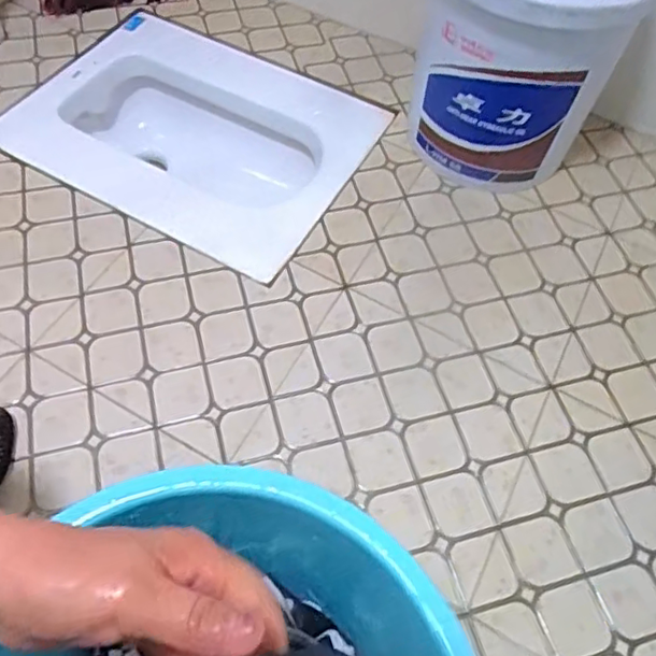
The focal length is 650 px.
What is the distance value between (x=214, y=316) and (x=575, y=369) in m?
0.494

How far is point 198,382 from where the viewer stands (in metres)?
0.847

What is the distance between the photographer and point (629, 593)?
2.446 ft

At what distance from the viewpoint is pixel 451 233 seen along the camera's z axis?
1.004 m

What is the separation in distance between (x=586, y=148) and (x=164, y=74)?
779mm

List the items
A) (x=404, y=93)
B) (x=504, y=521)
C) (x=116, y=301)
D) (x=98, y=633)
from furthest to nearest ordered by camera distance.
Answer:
(x=404, y=93)
(x=116, y=301)
(x=504, y=521)
(x=98, y=633)

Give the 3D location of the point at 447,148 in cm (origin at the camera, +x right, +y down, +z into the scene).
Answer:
(19.2, -28.8, 102.8)

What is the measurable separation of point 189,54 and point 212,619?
1.137m

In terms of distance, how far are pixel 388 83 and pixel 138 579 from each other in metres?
1.095

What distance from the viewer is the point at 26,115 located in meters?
1.086

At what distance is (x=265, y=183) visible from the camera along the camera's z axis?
1229mm

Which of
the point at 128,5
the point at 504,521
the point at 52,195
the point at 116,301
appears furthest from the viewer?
the point at 128,5

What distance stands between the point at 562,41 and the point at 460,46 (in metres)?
0.126

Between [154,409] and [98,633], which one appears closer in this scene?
[98,633]

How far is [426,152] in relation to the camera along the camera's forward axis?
1.053 m

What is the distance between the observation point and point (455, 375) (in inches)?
34.37

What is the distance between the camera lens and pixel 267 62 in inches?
47.74

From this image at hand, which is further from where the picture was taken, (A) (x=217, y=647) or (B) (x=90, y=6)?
(B) (x=90, y=6)

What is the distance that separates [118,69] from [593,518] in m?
1.090

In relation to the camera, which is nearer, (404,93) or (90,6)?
(404,93)

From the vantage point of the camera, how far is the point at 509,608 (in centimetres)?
72.9

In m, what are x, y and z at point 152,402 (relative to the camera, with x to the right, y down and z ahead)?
(-0.222, 0.093, 0.825)

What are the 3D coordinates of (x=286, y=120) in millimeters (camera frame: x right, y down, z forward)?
(-77, -383, 1169)
